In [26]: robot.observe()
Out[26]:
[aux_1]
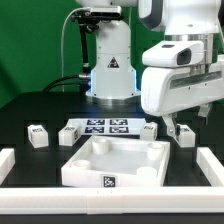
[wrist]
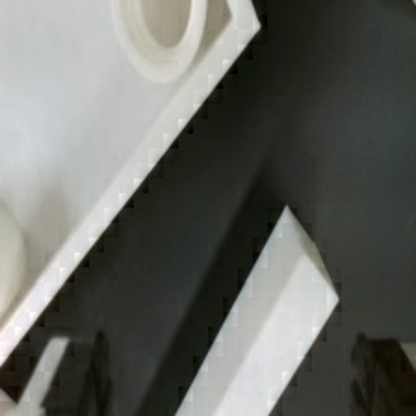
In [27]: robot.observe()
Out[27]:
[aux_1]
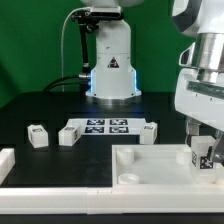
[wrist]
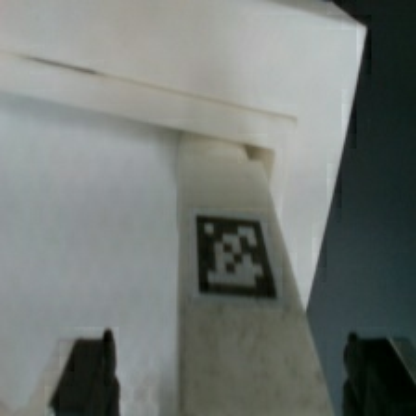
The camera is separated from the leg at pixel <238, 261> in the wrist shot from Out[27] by 8.3cm.
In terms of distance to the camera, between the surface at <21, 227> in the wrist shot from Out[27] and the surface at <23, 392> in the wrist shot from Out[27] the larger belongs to the surface at <23, 392> in the wrist shot from Out[27].
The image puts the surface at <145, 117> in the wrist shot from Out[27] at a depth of 10.3cm.
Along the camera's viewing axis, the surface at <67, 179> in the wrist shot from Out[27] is 13.5cm out.
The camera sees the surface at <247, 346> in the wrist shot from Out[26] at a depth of 13.2cm.
